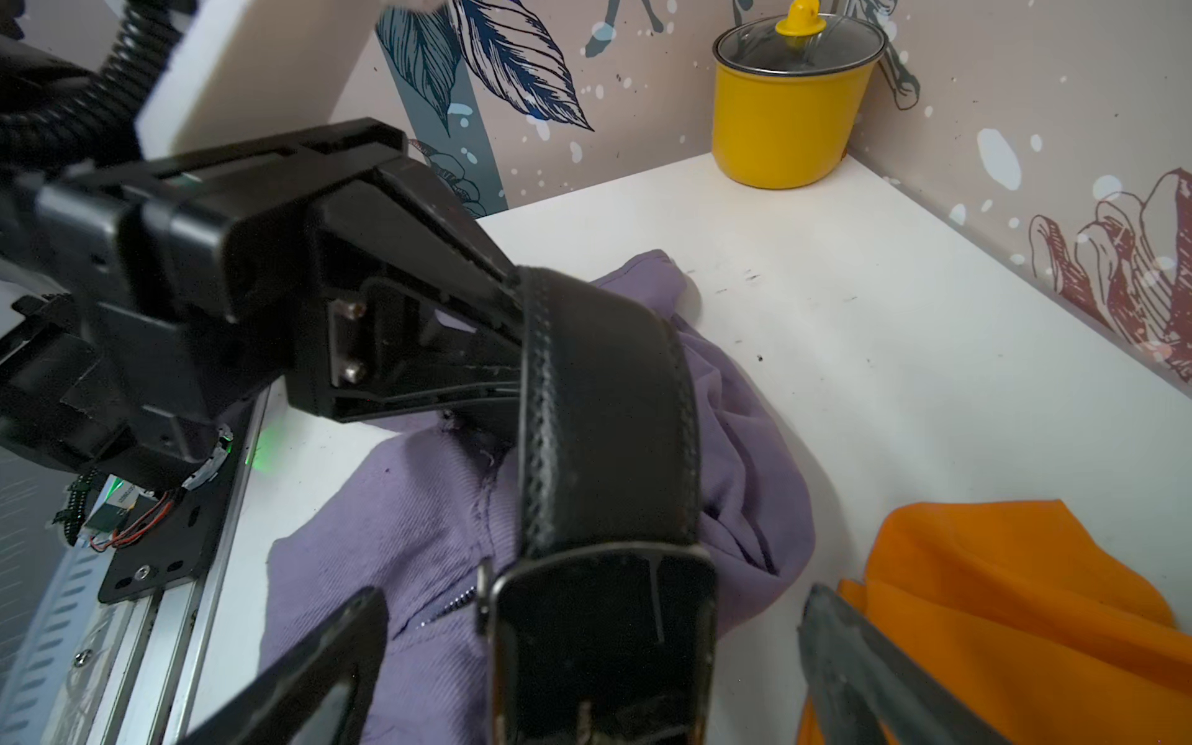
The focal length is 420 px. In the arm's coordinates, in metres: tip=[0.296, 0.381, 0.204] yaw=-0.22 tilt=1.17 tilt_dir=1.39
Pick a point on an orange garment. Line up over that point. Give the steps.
Orange garment: at (995, 593)
Where the gripper would land: (625, 694)
Error right in the image ≈ 0.203 m
Error up in the image ≈ 0.038 m
Image right, in the arm's axes = (cos(yaw), sin(yaw)) = (cos(-0.22), sin(-0.22)) = (0.976, -0.218)
Image up, in the arm's axes = (-sin(yaw), cos(yaw)) = (0.218, 0.976)
Move = error right × image right + error up × image up = 0.203 × (0.976, -0.218) + 0.038 × (0.218, 0.976) = (0.206, -0.007) m
Target = tip + move = (0.296, 0.381) + (0.206, -0.007) = (0.502, 0.374) m
Distance to move = √(0.206² + (-0.007)²) = 0.206 m
Lined up before the move (within 0.02 m)? 0.206 ≥ 0.02, so no
